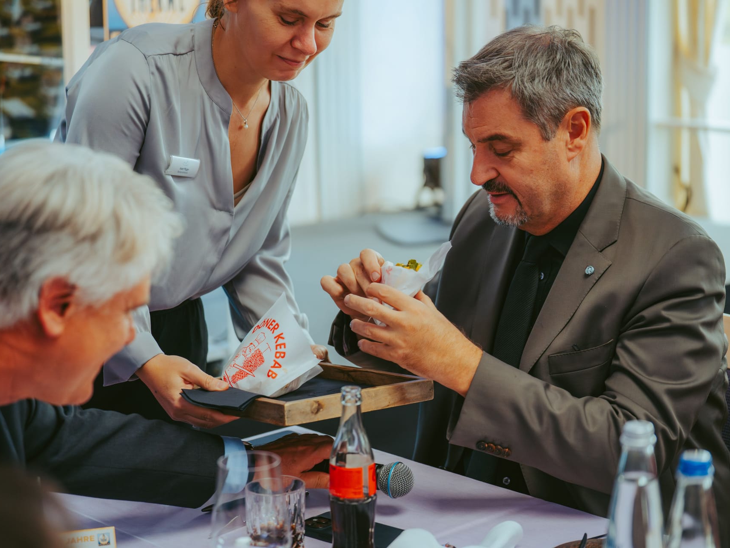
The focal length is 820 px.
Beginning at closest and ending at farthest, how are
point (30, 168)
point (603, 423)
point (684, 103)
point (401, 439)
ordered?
point (30, 168)
point (603, 423)
point (401, 439)
point (684, 103)

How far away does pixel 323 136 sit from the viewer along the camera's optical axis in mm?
4469

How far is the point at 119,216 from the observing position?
0.98m

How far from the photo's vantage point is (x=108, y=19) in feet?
10.9

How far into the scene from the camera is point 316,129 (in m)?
4.44

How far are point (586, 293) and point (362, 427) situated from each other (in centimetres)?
68

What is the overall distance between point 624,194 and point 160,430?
1.09 metres

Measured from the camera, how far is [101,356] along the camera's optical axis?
108cm

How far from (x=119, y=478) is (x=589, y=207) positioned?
3.60 ft

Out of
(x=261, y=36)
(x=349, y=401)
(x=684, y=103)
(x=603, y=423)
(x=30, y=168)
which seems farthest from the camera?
(x=684, y=103)

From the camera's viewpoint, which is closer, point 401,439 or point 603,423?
point 603,423

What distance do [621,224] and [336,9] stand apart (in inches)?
30.5

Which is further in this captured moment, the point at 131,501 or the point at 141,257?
the point at 131,501

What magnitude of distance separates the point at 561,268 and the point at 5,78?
7.38 feet

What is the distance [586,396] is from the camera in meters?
1.62

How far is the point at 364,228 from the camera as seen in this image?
4.81 meters

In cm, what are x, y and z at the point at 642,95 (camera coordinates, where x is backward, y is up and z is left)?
(-649, 141, -220)

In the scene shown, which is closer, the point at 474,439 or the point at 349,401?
the point at 349,401

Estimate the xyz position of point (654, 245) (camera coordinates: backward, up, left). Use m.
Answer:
(-1.67, 0.06, -0.59)

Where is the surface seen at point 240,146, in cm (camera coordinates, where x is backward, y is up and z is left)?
(-204, 32, 31)

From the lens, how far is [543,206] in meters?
1.79

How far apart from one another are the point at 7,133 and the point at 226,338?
136cm

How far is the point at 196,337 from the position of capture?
216 cm
